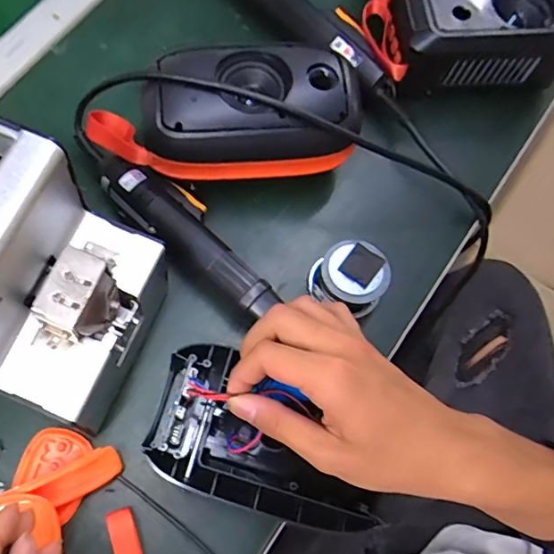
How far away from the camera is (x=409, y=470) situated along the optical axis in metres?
0.276

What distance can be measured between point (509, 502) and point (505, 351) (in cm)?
35.1

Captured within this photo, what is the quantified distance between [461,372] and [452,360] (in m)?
0.019

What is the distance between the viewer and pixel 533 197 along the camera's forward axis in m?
1.306

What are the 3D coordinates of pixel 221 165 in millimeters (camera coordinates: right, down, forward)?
(-43, -80, 380)

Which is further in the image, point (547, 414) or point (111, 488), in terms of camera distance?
point (547, 414)

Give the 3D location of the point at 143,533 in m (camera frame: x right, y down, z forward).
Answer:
(-0.090, 0.172, 0.308)

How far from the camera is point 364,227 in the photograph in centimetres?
45.8

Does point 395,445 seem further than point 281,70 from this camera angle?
No

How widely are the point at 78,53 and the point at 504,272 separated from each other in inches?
21.13

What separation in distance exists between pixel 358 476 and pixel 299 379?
2.59 inches

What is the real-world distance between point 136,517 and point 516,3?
0.508 metres

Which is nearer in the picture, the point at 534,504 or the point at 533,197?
the point at 534,504

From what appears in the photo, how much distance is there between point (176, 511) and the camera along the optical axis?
318 mm

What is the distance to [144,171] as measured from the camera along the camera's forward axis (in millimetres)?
388

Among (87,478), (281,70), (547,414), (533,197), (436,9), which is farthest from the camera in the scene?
(533,197)

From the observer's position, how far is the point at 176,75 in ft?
1.212

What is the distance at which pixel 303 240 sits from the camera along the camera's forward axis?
419mm

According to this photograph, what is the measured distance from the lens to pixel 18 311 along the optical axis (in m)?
0.272

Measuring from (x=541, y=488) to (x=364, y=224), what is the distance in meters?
0.246

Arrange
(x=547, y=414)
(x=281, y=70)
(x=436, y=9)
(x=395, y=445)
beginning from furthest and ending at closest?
(x=547, y=414) → (x=436, y=9) → (x=281, y=70) → (x=395, y=445)

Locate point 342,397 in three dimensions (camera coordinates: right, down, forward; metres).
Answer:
(0.033, 0.064, 0.264)

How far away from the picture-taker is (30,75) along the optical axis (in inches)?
17.48
